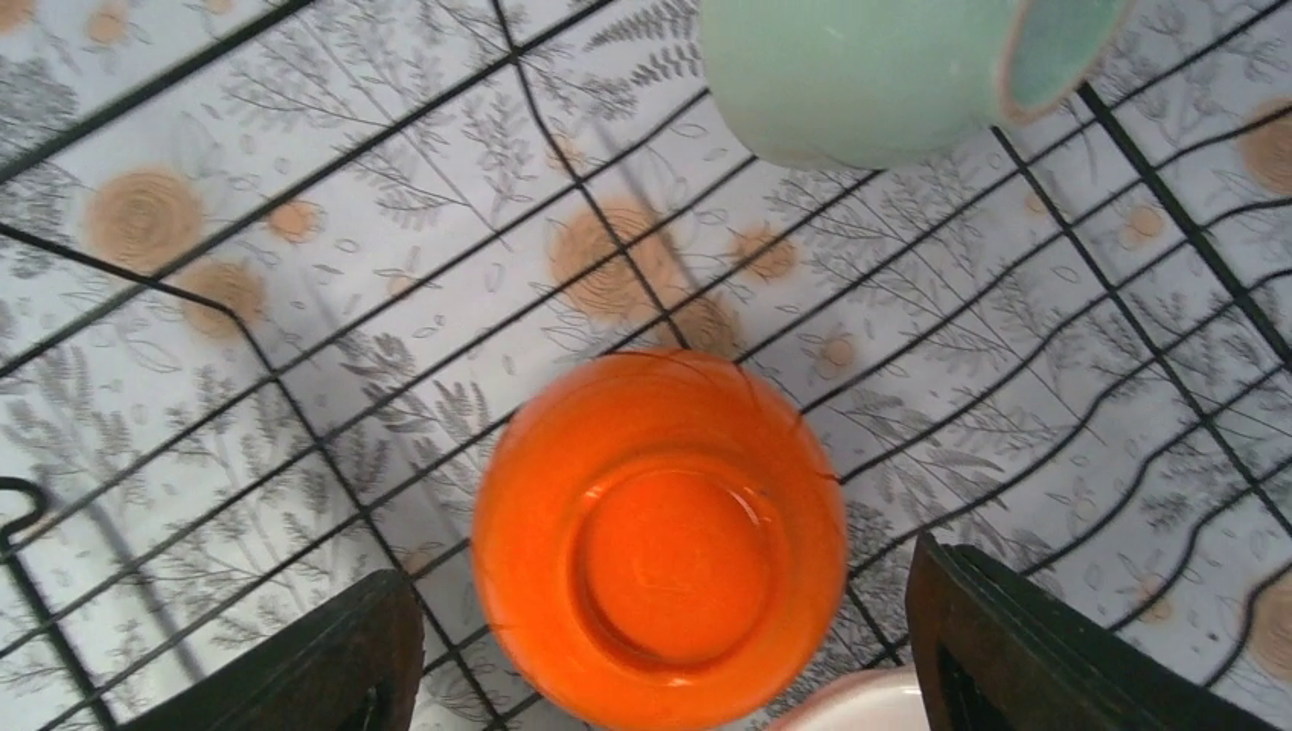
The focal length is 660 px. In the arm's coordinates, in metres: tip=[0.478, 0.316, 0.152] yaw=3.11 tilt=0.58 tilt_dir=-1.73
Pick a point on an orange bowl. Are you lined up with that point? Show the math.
Orange bowl: pixel (658, 533)
Where the gripper would land: (645, 549)
Gap right in the picture ≈ 0.003 m
Gap up in the picture ≈ 0.003 m
Picture right, in the arm's axes = (cos(yaw), sin(yaw)) = (cos(3.11), sin(3.11)) = (-1.000, 0.032)
Picture up, in the arm's axes = (-sin(yaw), cos(yaw)) = (-0.032, -1.000)
Move = gap right * picture right + gap up * picture up = 0.003 * (-1.000, 0.032) + 0.003 * (-0.032, -1.000) = (-0.003, -0.003) m
New position = tip + move = (0.478, 0.316) + (-0.003, -0.003) = (0.475, 0.313) m
Length of the move = sqrt((-0.003)^2 + (-0.003)^2) = 0.004 m
Lined up (within 0.02 m)? 0.004 < 0.02, so yes
